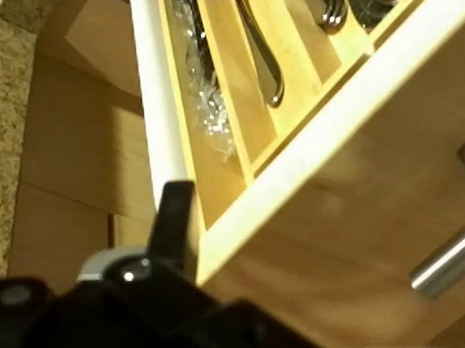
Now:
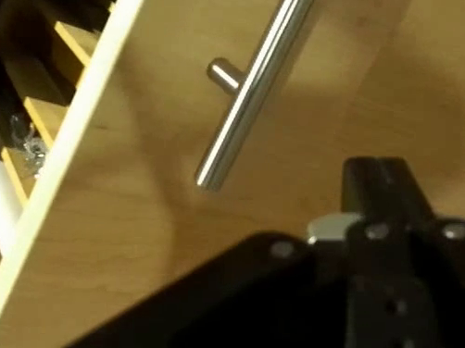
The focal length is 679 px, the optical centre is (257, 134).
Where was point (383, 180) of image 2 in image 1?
on the gripper
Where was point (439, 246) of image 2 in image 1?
on the gripper
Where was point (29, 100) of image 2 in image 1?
out of view
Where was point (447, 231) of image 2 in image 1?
on the gripper
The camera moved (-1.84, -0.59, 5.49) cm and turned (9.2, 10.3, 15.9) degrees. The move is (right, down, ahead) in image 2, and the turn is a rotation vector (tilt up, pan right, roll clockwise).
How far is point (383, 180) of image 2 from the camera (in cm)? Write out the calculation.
Same point in image 1: it moves with the camera, so can't triangulate
Estimated depth ~ 15.3 cm
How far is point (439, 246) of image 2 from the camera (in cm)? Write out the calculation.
Same point in image 1: it moves with the camera, so can't triangulate
Estimated depth ~ 12.4 cm
